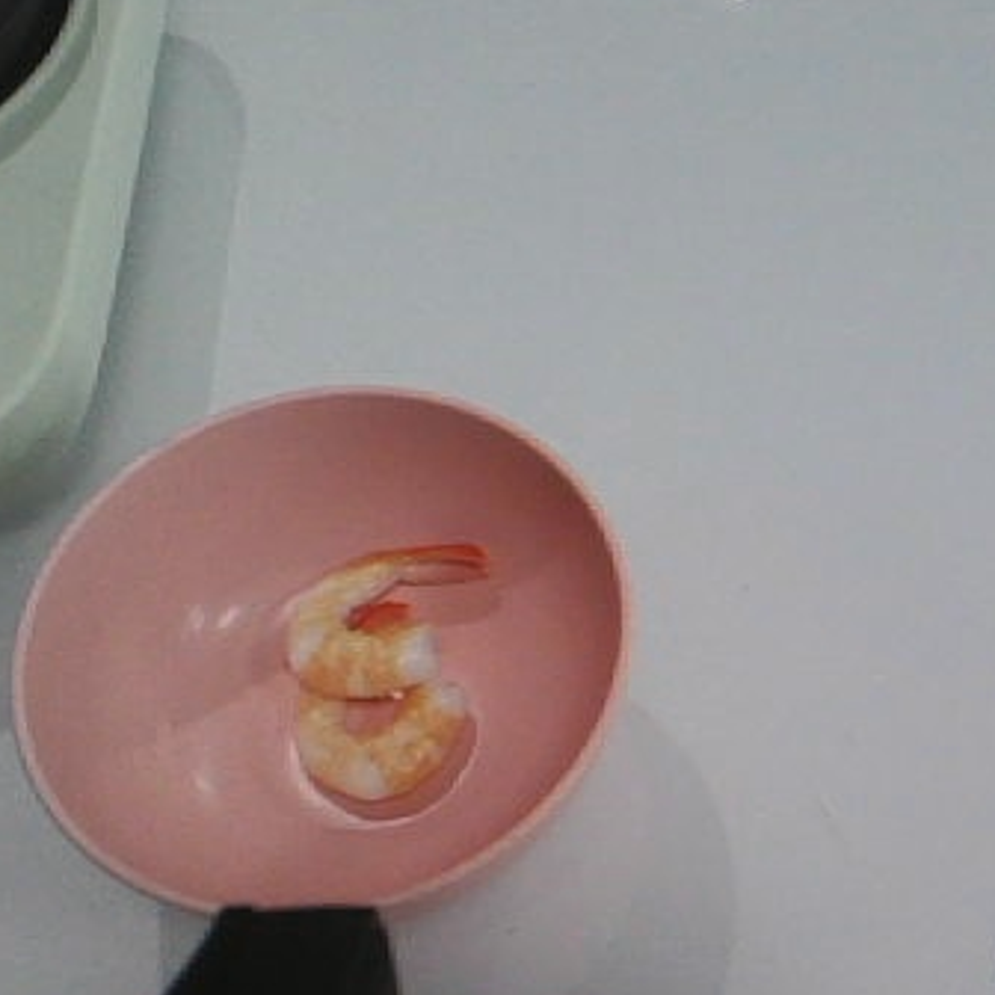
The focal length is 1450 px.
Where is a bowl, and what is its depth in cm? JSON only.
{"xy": [155, 682], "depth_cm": 34.9}
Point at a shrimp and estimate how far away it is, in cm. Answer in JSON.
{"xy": [359, 644], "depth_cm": 35.8}
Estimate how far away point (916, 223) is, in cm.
46.2
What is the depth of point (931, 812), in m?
0.362
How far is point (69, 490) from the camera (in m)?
0.414
